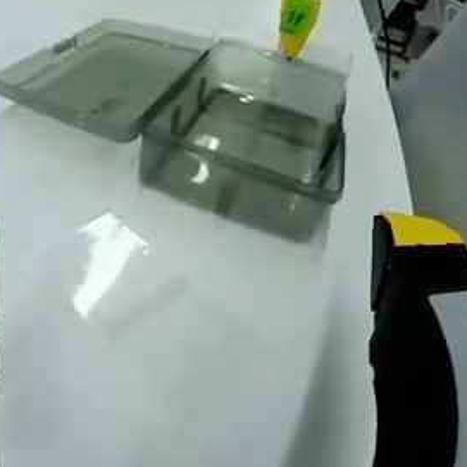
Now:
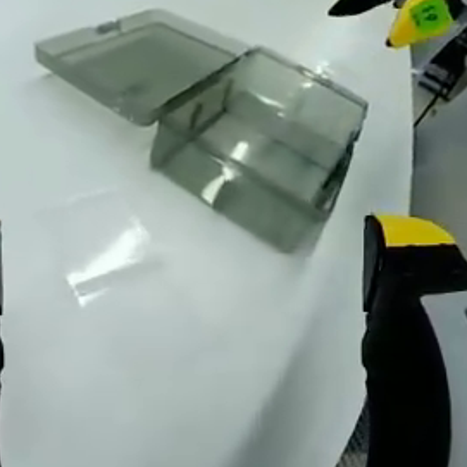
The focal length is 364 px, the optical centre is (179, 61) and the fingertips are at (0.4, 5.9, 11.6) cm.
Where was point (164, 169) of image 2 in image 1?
[156, 183]
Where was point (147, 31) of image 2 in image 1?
[104, 43]
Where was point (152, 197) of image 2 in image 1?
[149, 214]
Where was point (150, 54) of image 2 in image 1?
[115, 65]
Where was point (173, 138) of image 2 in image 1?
[156, 148]
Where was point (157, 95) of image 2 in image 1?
[133, 107]
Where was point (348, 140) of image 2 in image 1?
[336, 114]
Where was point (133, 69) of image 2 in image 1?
[101, 85]
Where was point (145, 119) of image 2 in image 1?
[126, 135]
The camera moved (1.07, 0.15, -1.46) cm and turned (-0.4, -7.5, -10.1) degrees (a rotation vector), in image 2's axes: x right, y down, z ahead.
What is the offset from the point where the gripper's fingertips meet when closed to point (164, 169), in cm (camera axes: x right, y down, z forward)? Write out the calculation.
In image 1: (156, 183)
Lens distortion: too large to triangulate
Depth ≈ 23.0 cm
Right of the camera ≈ -0.9 cm
Down from the camera ≈ 7.1 cm
Offset = (right, down, depth) - fingertips = (-0.9, 7.1, 23.0) - (0.4, 5.9, 11.6) = (-1.3, 1.2, 11.4) cm
Between the fingers? no
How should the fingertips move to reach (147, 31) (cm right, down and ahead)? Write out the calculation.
In image 1: (104, 43)
Lens distortion: small
With the camera's turn undone = (104, 43) rotated by (0.4, 7.5, 10.1) degrees = (157, 32)
Shift in x = 157 - 147 = 10 px
Pixels from centre = 157 - 179 = -22 px
Depth = (focal length * move right - pixels from centre * move ahead) / shift = (364 * 1.07 - (-22) * (-1.46)) / 10 = (389.48 - 32.12) / 10 = 357.36 / 10 = 35.7 cm
Right of the camera = (x - centre x) * depth / focal length = (147 - 179) * 35.7 / 364 = -3.1 cm
Down from the camera = (y - centre y) * depth / focal length = (31 - 61) * 35.7 / 364 = -2.9 cm
Offset = (right, down, depth) - fingertips = (-3.1, -2.9, 35.7) - (0.4, 5.9, 11.6) = (-3.5, -8.8, 24.1) cm
Between the fingers? no
